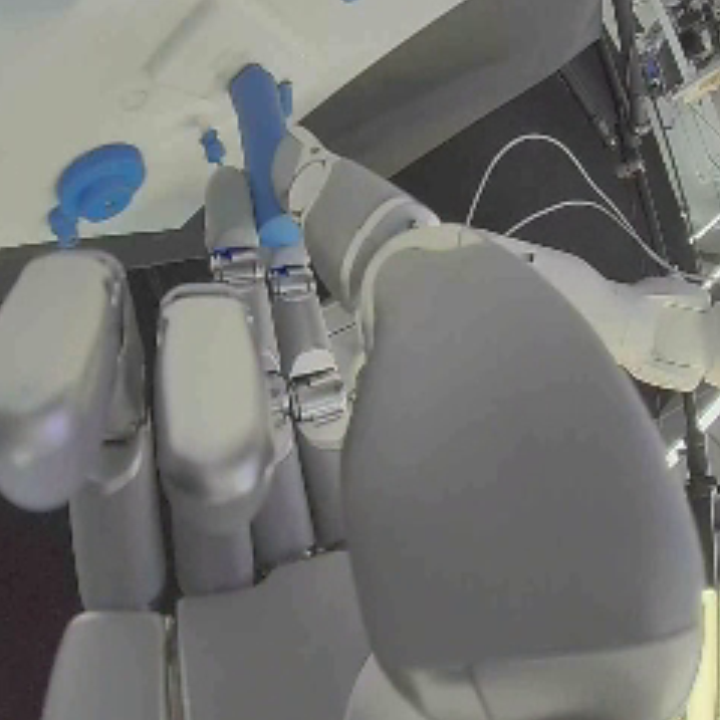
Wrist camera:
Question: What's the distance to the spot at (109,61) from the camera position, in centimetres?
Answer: 15.7

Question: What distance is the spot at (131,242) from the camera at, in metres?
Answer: 0.372

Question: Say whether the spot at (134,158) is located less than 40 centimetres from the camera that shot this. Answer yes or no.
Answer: Yes.

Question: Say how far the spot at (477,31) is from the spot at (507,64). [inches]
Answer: 6.3

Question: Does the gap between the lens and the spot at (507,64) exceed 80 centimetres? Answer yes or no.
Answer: No.

